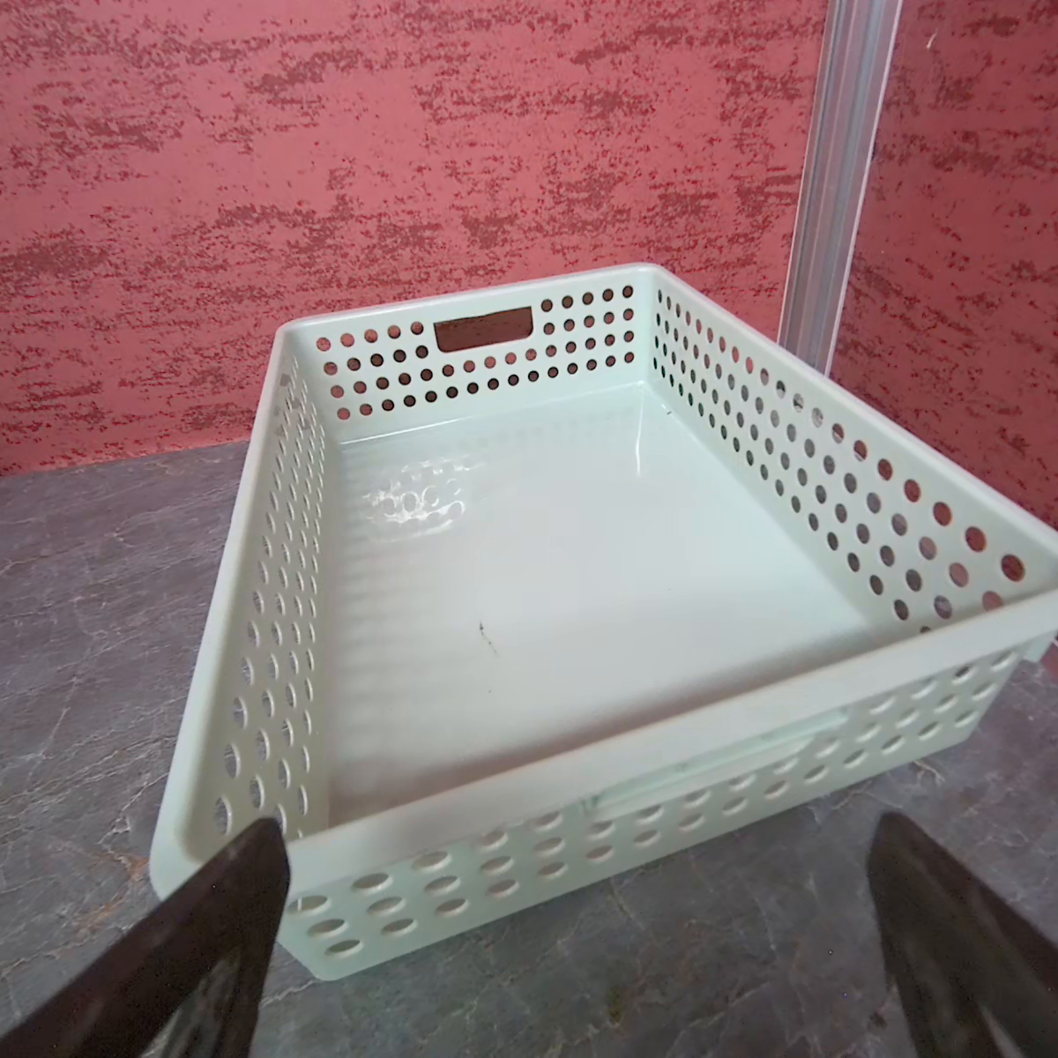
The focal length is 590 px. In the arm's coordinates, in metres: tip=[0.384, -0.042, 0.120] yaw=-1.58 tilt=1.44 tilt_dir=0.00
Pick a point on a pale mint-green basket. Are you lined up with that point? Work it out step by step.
Pale mint-green basket: pixel (555, 584)
Spot straight below the gripper: below the image
Error right in the image ≈ -0.016 m
Error up in the image ≈ 0.181 m
Image right, in the arm's axes = (cos(yaw), sin(yaw)) = (cos(-1.58), sin(-1.58)) = (-0.009, -1.000)
Image up, in the arm's axes = (-sin(yaw), cos(yaw)) = (1.000, -0.009)
Move = error right · image right + error up · image up = -0.016 · (-0.009, -1.000) + 0.181 · (1.000, -0.009) = (0.181, 0.014) m
Target = tip + move = (0.384, -0.042) + (0.181, 0.014) = (0.565, -0.028) m
Length of the move = √(0.181² + 0.014²) = 0.182 m
Lined up (within 0.02 m)? 0.182 ≥ 0.02, so no
